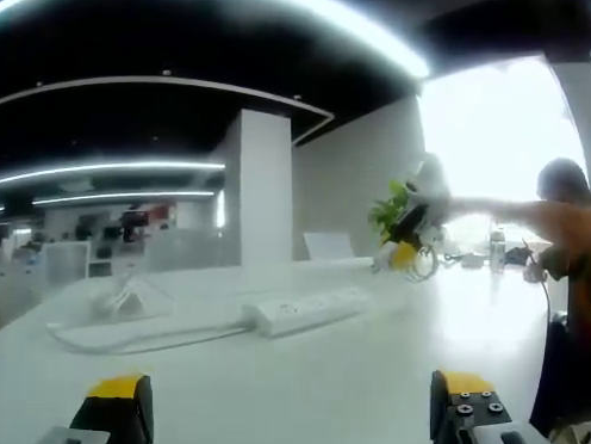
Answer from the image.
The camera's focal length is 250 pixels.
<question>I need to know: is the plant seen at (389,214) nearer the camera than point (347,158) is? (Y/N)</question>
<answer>Y</answer>
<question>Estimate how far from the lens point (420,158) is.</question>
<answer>approximately 2.280 metres</answer>
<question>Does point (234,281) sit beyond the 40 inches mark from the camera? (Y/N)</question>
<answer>N</answer>
